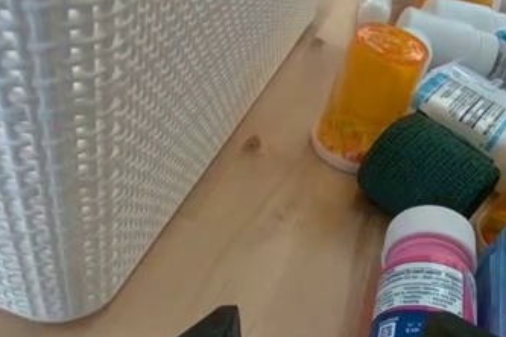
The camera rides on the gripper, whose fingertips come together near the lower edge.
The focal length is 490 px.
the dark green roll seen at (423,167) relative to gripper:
5.3 cm right, 1.0 cm up and 13.1 cm forward
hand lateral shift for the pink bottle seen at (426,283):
4.0 cm right
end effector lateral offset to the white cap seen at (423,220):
4.6 cm right
